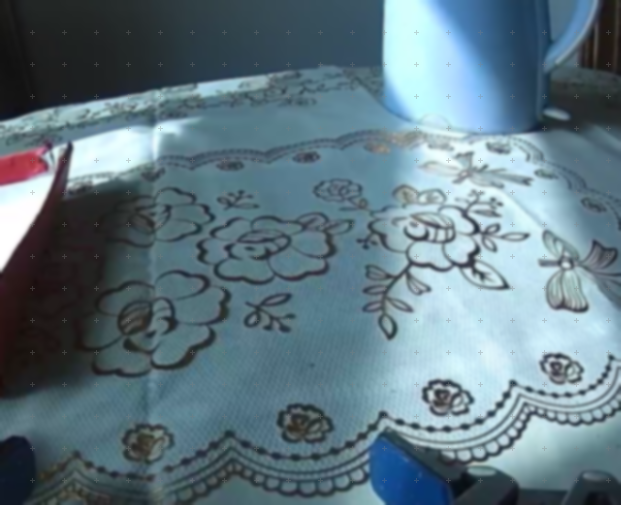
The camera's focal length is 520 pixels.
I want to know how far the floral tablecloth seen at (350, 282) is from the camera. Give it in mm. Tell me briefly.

Approximately 238 mm.

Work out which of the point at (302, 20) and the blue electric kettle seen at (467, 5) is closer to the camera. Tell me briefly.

Closer: the blue electric kettle seen at (467, 5)

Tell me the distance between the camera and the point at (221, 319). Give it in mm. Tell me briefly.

I'd say 215 mm.

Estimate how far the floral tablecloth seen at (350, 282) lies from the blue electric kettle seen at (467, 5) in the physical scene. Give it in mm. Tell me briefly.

Roughly 278 mm in a straight line.

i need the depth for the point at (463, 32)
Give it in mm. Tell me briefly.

Depth: 390 mm.

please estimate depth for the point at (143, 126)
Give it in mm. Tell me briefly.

Depth: 439 mm.

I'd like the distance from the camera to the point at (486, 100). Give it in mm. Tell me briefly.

Depth: 408 mm.

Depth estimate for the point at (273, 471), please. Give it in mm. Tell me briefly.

Roughly 154 mm.

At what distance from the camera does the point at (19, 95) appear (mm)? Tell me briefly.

Around 1141 mm.

